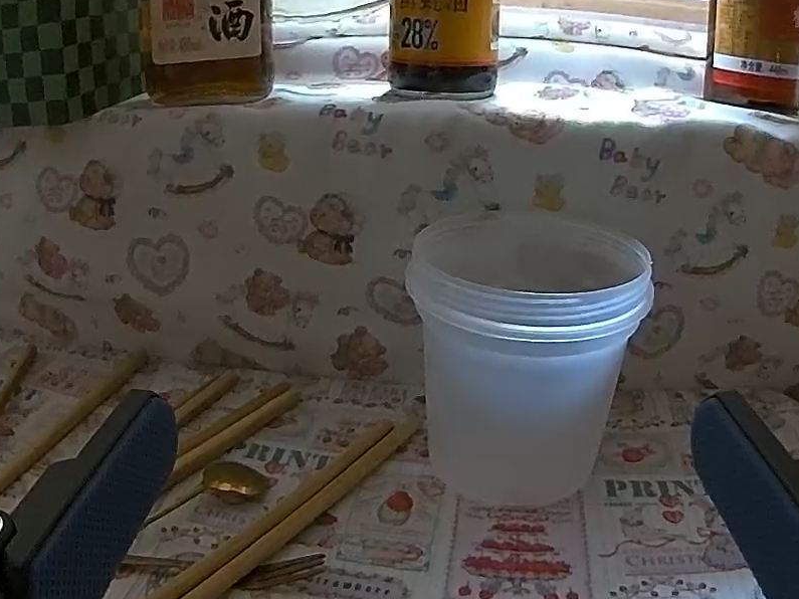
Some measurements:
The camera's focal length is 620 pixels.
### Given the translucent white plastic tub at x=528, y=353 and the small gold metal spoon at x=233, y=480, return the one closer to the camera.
the translucent white plastic tub

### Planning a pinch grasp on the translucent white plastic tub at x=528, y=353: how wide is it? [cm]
7.6 cm

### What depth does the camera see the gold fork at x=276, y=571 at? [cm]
19.4 cm

